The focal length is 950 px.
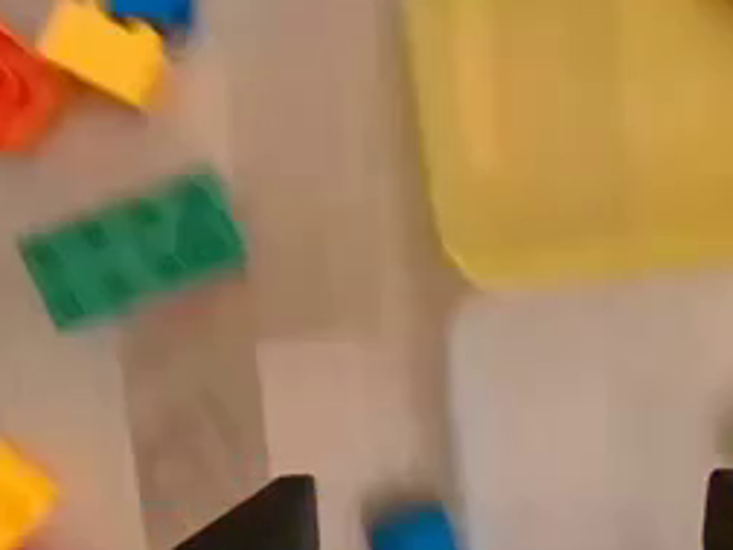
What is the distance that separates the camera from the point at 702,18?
0.347 metres

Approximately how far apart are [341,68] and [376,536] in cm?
16.5

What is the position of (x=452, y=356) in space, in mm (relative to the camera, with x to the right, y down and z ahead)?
(32, 30, 345)

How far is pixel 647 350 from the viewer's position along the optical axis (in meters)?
0.348

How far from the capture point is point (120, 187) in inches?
13.28

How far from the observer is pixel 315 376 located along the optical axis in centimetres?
34.2

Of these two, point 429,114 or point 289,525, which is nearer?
point 289,525

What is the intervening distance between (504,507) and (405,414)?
52 mm

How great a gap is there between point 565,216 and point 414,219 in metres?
0.055

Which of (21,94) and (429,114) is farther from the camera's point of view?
(429,114)

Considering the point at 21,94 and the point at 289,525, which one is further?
the point at 21,94

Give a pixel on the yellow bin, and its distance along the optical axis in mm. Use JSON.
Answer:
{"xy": [655, 126], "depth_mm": 347}

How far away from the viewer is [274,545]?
83 mm

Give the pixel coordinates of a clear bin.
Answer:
(655,519)

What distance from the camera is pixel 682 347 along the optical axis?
34.9 cm

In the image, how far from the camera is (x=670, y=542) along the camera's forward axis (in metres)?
0.349

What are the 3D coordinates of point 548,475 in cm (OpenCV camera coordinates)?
(6.8, 7.5, 34.7)

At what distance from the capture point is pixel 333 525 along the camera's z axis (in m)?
0.343

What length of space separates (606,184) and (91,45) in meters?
0.181
